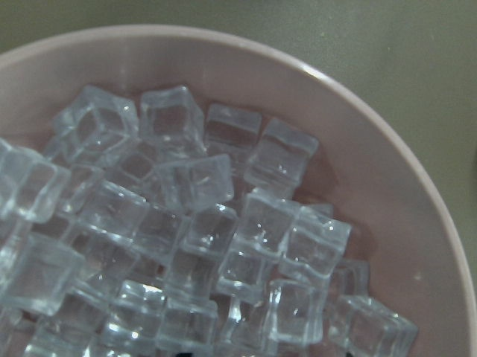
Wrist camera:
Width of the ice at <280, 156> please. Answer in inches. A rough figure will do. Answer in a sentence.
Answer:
Measured across, the ice at <280, 156> comes to 1 inch.
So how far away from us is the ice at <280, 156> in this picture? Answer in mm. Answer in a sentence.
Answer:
Along the camera's viewing axis, the ice at <280, 156> is 139 millimetres out.
